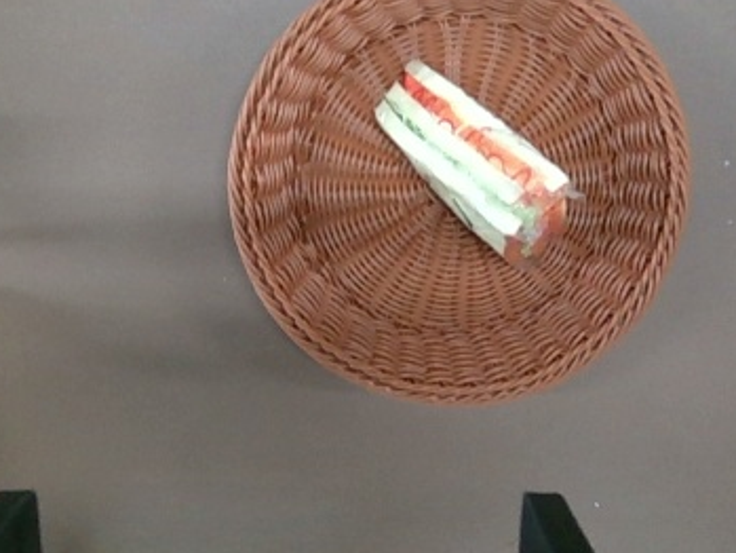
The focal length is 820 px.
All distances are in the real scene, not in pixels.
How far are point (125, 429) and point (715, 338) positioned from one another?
1.476 feet

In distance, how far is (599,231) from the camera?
57.2 cm

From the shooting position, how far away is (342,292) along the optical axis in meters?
0.58

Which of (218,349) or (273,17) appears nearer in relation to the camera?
(273,17)

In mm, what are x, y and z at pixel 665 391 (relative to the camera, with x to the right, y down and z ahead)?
(223, 86, 622)

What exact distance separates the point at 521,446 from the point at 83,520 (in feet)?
1.15

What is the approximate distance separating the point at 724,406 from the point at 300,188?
14.10 inches

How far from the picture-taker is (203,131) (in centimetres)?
56.9

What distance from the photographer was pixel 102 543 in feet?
2.15

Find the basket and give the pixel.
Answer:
[323, 256]

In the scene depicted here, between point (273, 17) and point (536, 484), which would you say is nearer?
point (273, 17)

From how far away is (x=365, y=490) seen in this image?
2.110 feet

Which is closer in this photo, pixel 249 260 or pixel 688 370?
pixel 249 260

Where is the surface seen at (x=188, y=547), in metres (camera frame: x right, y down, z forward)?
(-0.143, 0.216, 0.656)

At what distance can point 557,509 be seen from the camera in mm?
140

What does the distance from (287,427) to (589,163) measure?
29.5 cm

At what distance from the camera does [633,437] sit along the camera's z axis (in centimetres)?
63.2

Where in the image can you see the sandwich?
(473,161)

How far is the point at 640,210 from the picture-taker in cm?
54.9
